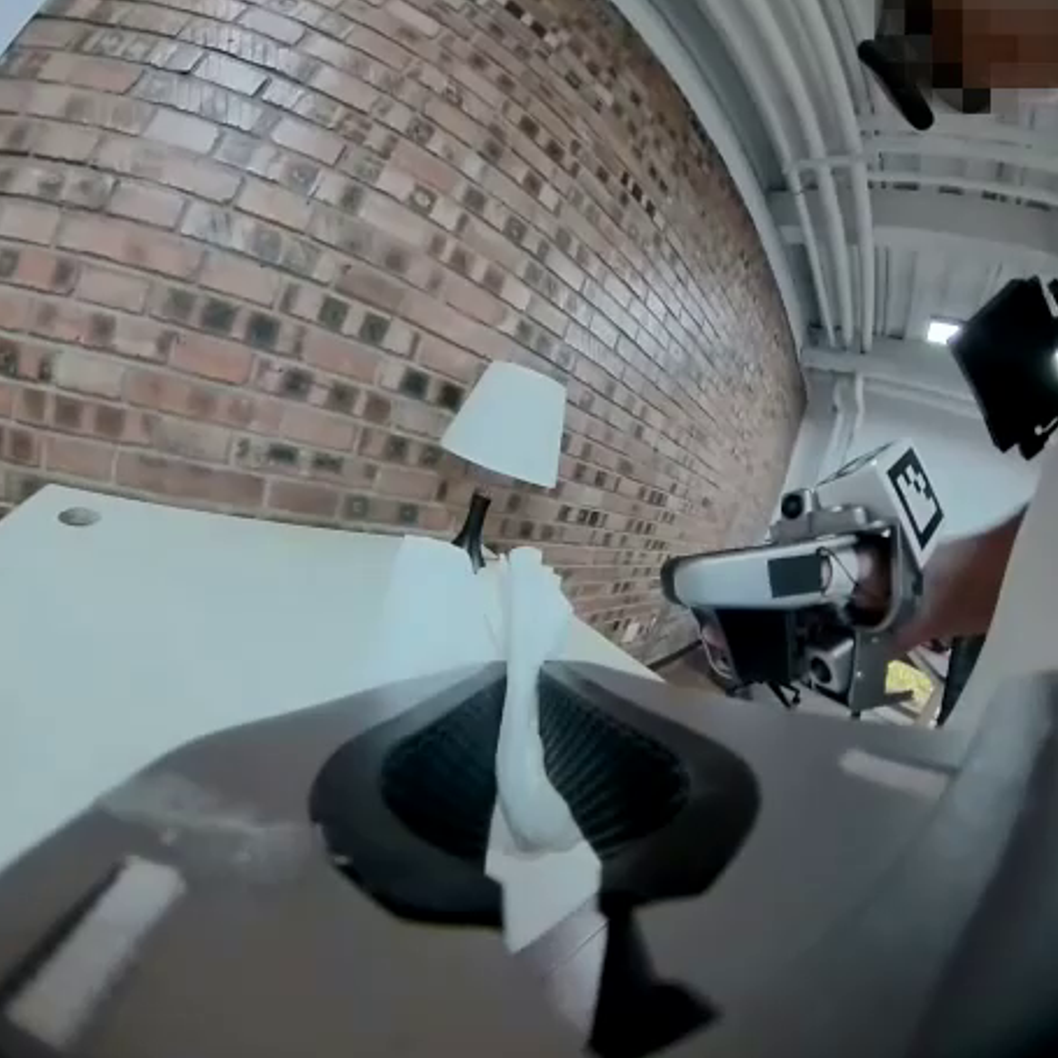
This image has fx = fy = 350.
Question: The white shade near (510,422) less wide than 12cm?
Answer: No

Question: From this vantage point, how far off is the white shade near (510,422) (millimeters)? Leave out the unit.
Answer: 543

